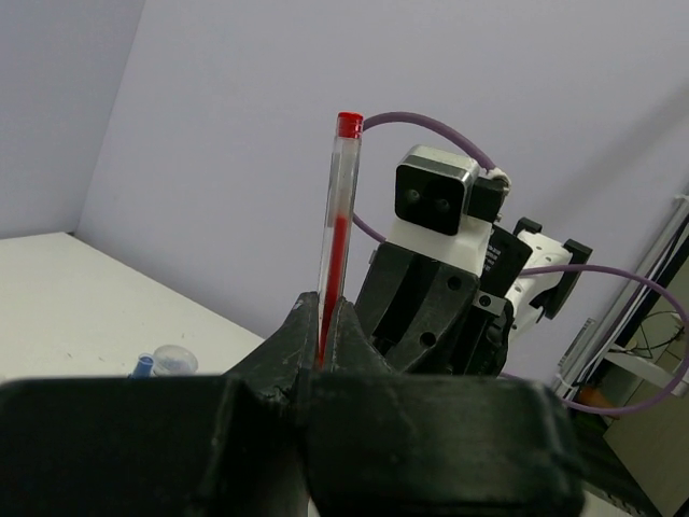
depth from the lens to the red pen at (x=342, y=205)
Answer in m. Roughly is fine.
Approximately 0.13 m.
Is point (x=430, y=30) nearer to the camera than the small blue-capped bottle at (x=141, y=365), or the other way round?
The small blue-capped bottle at (x=141, y=365).
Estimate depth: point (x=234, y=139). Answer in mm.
Approximately 795 mm.
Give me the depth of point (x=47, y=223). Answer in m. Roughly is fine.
Approximately 0.81 m.
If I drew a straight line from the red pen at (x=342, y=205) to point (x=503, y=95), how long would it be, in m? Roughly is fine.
Approximately 0.67 m.
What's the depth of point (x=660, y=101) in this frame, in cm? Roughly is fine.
Approximately 65 cm.
